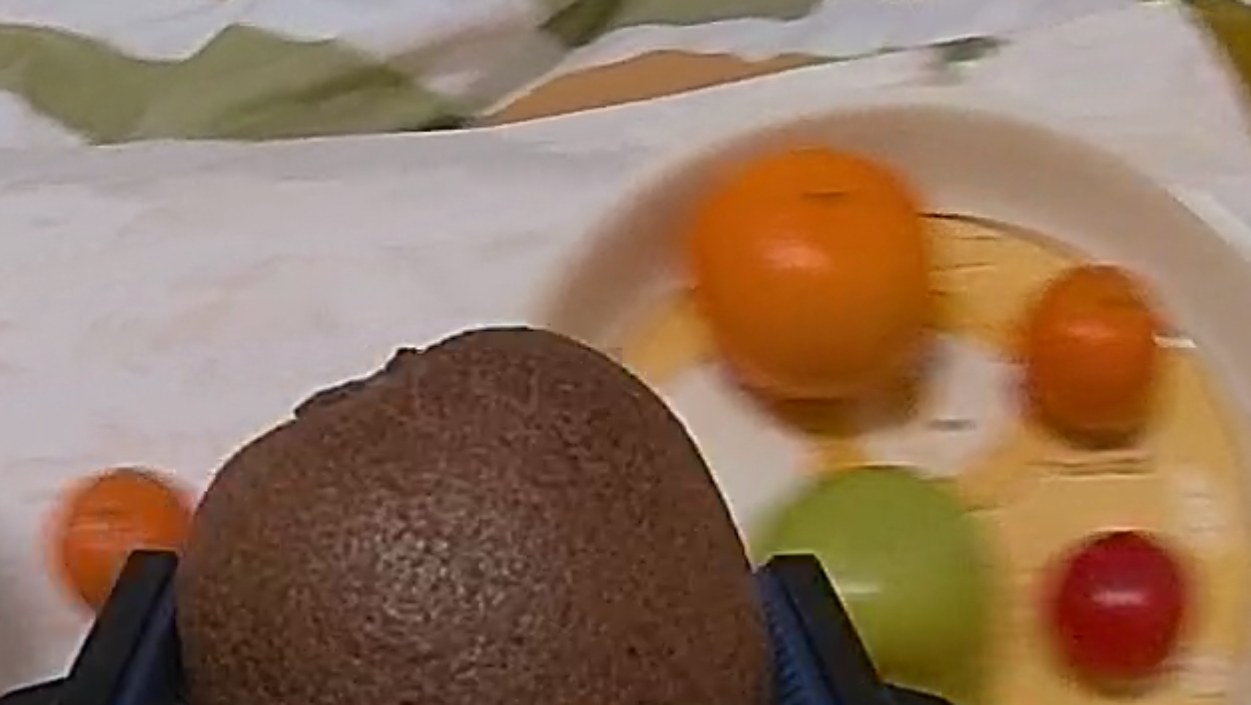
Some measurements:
If a point cloud filter discards everything nearer than a cutoff distance, which of the brown kiwi or the orange fruit near (x=801, y=248) could survive while the other is cut?
=> the orange fruit
The arm sets a ruler down so it separates the orange fruit near (x=801, y=248) from the brown kiwi. Which side of the ruler is the orange fruit near (x=801, y=248) on in the image, right or left?
=> right
Viewing this photo upside down, on which side of the brown kiwi does the orange fruit near (x=801, y=248) appear: right or left?
=> left
If the robot must leave behind whichever item appears nearer the top of the photo, which of the brown kiwi or the orange fruit near (x=801, y=248) does it take?
=> the brown kiwi
Dragging both straight at the camera, does the orange fruit near (x=801, y=248) reach it after the brown kiwi?
=> yes
